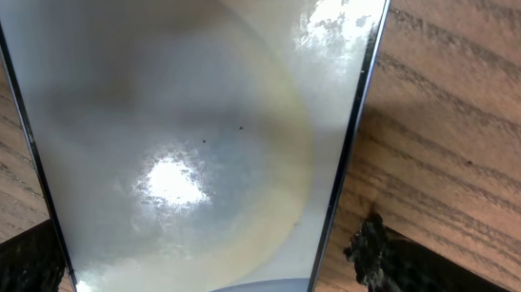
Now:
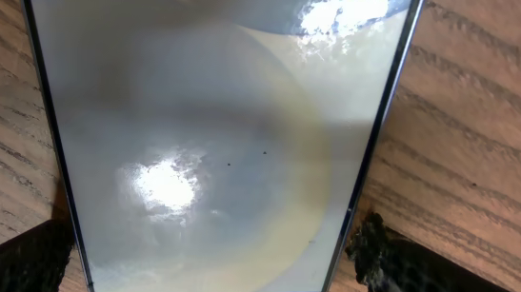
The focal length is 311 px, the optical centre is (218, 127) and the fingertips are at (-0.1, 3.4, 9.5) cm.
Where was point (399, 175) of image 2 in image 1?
[389, 153]
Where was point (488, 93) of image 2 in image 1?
[480, 62]
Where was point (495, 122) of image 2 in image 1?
[490, 93]
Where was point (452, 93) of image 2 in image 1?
[442, 62]
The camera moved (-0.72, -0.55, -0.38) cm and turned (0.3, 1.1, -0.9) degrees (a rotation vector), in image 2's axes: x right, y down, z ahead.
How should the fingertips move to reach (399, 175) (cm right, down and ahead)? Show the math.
In image 1: (389, 153)
Lens distortion: small
Without the rotation = (389, 153) rotated by (-0.3, -1.1, 0.9) degrees = (381, 157)
Shift in x = 381 − 399 = -18 px
Pixels from centre = 381 − 218 = 163 px
Depth = (focal length × move right − pixels from centre × move ahead) ÷ shift = (311 × (-0.72) − 163 × (-0.38)) ÷ (-18) = (-223.92 − (-61.94)) ÷ (-18) = -161.98 ÷ (-18) = 9.0 cm
Right of the camera = (x − centre x) × depth ÷ focal length = (399 − 218) × 9.0 ÷ 311 = 5.2 cm
Down from the camera = (y − centre y) × depth ÷ focal length = (175 − 127) × 9.0 ÷ 311 = 1.4 cm
From the fingertips = (right, down, depth) − fingertips = (5.2, 1.4, 9.0) − (-0.1, 3.4, 9.5) = (5.3, -2.0, -0.5) cm
Would the fingertips close on that exact spot? no
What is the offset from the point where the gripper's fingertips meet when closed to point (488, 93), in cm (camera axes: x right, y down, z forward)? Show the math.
In image 1: (480, 62)
Lens distortion: small
Without the rotation = (480, 62) rotated by (-0.3, -1.1, 0.9) degrees = (471, 69)
Shift in y = 69 − 93 = -24 px
Pixels from centre = 69 − 127 = -58 px
Depth = (focal length × move down − pixels from centre × move ahead) ÷ shift = (311 × (-0.55) − (-58) × (-0.38)) ÷ (-24) = (-171.05 − 22.04) ÷ (-24) = -193.09 ÷ (-24) = 8.0 cm
Right of the camera = (x − centre x) × depth ÷ focal length = (488 − 218) × 8.0 ÷ 311 = 6.9 cm
Down from the camera = (y − centre y) × depth ÷ focal length = (93 − 127) × 8.0 ÷ 311 = -0.9 cm
From the fingertips = (right, down, depth) − fingertips = (6.9, -0.9, 8.0) − (-0.1, 3.4, 9.5) = (7.0, -4.3, -1.5) cm
Would the fingertips close on that exact spot? no
